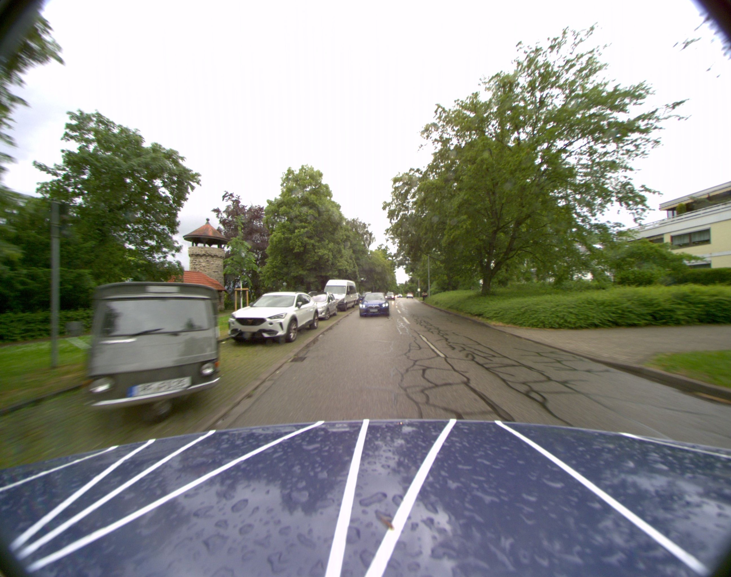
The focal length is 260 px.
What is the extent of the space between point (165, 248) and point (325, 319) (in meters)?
13.0

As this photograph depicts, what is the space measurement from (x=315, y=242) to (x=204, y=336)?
24634 mm

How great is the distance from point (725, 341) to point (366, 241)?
190 feet

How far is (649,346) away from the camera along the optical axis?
7253 mm

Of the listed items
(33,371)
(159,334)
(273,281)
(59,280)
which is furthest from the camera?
(273,281)

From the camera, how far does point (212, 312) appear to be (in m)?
4.17

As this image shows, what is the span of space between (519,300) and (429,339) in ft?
27.9

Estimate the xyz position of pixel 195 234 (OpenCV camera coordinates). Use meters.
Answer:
(-18.30, -6.12, 27.47)

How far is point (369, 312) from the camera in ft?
53.5

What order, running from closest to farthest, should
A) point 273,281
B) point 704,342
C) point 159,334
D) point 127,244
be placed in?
point 159,334
point 704,342
point 127,244
point 273,281

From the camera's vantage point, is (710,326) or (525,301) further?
(525,301)

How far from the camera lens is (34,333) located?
11.6m

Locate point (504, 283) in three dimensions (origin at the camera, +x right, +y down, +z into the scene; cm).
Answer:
(1510, -91, 2827)

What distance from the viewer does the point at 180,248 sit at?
19222 millimetres

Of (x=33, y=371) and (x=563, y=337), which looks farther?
(x=563, y=337)

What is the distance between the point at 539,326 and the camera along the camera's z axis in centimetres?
1007

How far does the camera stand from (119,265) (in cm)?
1711

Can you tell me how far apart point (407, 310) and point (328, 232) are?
1335 centimetres

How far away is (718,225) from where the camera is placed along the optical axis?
67.8 feet

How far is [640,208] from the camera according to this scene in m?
12.9

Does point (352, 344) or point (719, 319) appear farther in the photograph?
point (719, 319)

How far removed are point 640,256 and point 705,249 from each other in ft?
44.0

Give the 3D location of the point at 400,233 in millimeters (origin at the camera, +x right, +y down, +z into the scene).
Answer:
(2281, -3852, 17255)
